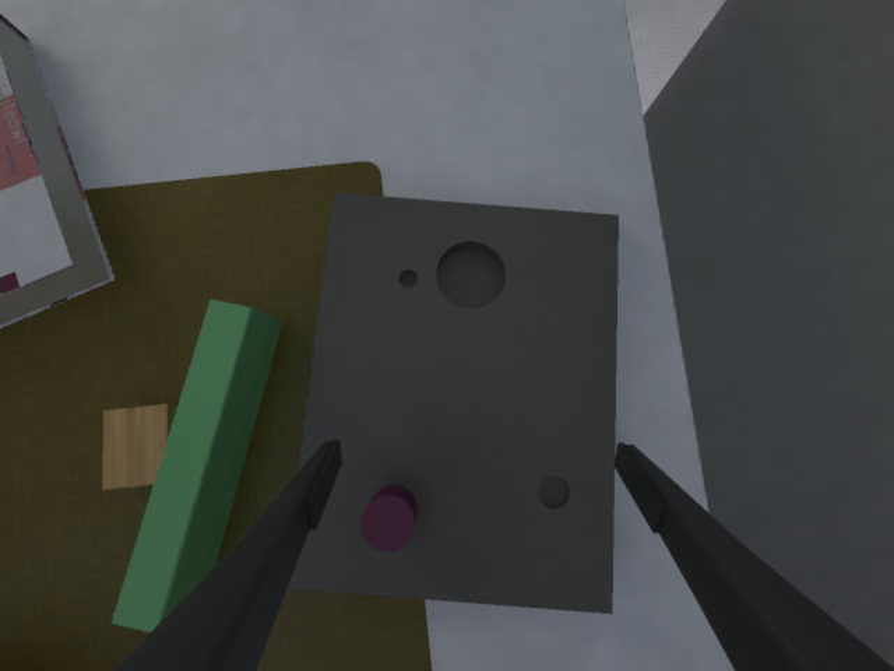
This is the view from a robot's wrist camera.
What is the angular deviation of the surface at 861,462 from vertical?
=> 0°
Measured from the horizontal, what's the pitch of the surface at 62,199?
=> 89°
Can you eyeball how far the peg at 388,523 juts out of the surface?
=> 21 mm
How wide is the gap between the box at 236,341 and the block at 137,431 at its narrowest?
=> 5 mm
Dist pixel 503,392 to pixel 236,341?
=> 131 mm
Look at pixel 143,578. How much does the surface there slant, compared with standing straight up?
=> 90°
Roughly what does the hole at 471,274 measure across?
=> 38 mm
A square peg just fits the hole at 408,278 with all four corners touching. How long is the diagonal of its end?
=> 10 mm
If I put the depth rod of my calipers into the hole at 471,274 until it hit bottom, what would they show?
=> 13 mm
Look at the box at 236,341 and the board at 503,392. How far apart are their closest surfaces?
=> 23 mm
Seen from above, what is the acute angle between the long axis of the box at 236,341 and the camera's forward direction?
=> 7°
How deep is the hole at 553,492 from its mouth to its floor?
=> 5 mm
